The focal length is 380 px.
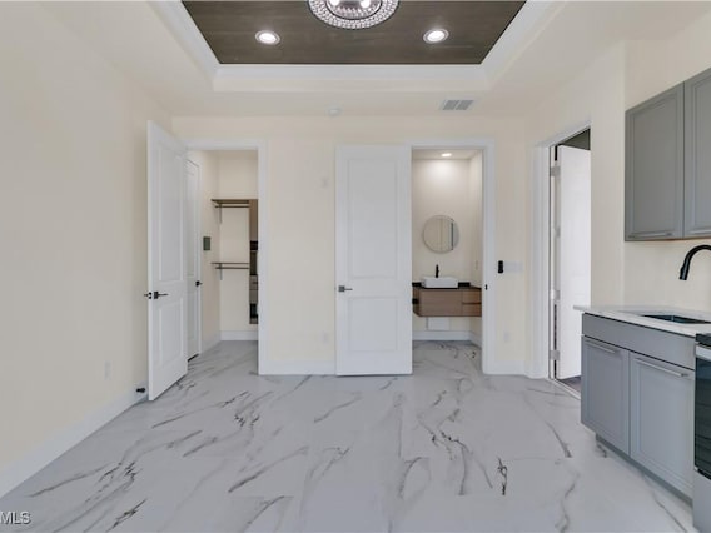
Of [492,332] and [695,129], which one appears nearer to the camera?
[695,129]

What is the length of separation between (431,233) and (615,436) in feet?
11.8

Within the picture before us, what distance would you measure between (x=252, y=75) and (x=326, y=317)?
2354 mm

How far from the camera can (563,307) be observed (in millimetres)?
3729

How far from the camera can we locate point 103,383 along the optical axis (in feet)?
8.76

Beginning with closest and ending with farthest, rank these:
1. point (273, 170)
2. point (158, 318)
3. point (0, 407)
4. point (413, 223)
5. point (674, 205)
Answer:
point (0, 407) → point (674, 205) → point (158, 318) → point (273, 170) → point (413, 223)

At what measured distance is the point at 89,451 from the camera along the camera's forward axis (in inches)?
90.8

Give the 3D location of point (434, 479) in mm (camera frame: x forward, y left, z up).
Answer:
(2073, -432, -1167)

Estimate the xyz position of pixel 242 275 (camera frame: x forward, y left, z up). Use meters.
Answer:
(5.33, 1.62, -0.13)

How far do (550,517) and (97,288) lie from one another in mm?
3034

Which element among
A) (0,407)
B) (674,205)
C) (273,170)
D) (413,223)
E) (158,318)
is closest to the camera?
(0,407)

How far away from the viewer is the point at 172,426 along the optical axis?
2.67 meters

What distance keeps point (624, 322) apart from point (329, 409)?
209 centimetres

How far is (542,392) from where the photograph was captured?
3435 millimetres

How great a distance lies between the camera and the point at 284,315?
3901 millimetres

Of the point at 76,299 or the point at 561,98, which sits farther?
the point at 561,98

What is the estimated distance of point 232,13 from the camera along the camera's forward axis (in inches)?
96.5

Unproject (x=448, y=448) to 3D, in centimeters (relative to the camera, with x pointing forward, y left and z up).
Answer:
(241, -59, -115)

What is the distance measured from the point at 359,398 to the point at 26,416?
2246mm

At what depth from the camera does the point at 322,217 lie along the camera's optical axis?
153 inches

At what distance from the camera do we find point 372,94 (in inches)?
131

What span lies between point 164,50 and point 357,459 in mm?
3006
